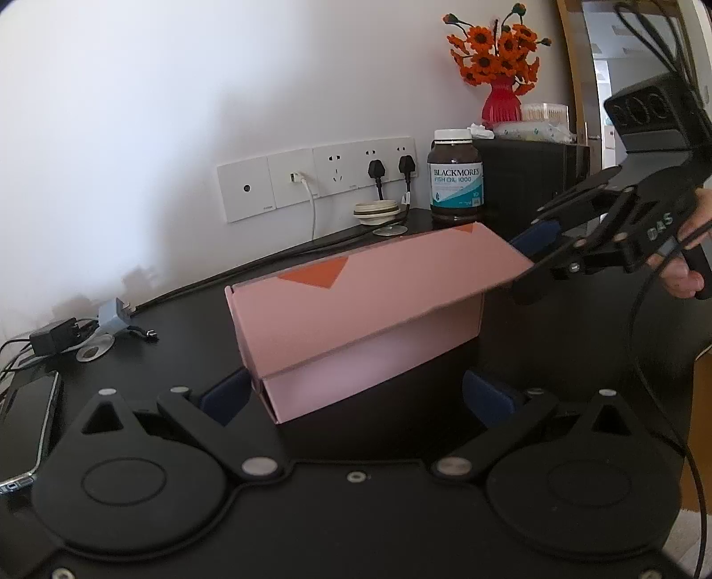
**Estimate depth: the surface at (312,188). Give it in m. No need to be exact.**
0.55 m

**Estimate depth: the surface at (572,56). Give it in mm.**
979 mm

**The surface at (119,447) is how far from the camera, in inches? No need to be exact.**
2 in

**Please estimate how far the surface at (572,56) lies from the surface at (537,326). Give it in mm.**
1547 mm

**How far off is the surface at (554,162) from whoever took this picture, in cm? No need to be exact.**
46 cm

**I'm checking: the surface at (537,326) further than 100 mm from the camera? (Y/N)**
Y

